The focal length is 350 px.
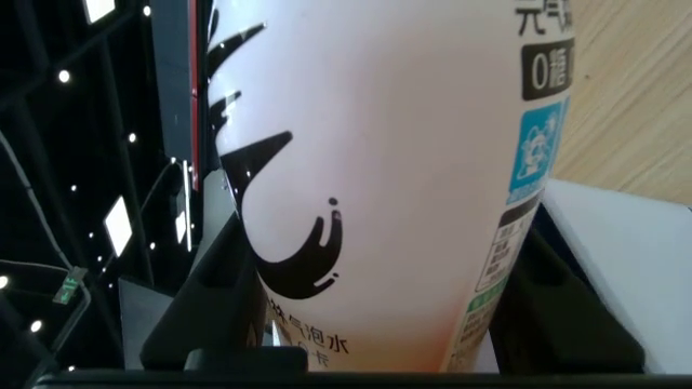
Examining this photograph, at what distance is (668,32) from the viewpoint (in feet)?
0.537

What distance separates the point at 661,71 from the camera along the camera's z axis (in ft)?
0.538

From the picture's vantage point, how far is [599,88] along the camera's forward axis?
0.652ft

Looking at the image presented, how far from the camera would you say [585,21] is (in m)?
0.219

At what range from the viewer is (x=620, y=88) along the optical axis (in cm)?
18.5

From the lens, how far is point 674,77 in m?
0.157

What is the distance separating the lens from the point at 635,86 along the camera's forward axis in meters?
0.177

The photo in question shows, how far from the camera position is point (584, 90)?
21.0 centimetres
